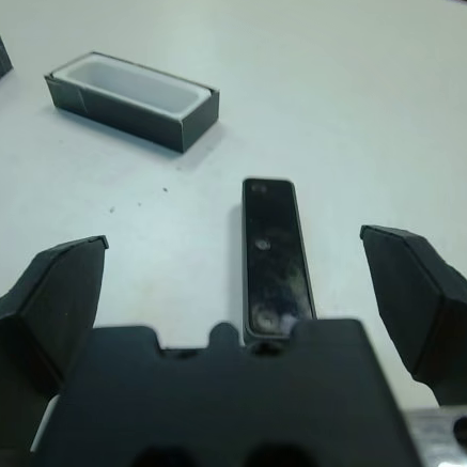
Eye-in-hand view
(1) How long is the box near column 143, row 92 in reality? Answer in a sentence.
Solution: My estimate is 111 mm.
